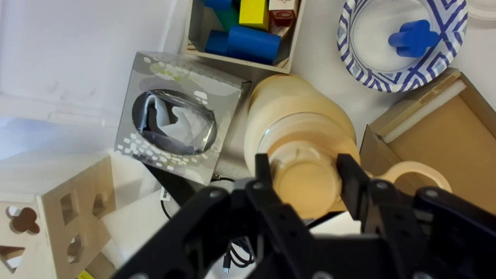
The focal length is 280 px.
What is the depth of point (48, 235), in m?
0.346
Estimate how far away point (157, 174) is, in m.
0.381
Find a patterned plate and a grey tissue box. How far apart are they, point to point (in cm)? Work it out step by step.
Patterned plate: at (347, 50), depth ≈ 36.0 cm
Grey tissue box: at (226, 90), depth ≈ 29.0 cm
Offset across the image ≈ 15.9 cm
Depth offset = 36.0 − 29.0 = 7.0 cm
Straight-line distance = √(offset across the image² + depth offset²) = √(15.9² + 7.0²) = 17.4 cm
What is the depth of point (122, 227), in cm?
45.2
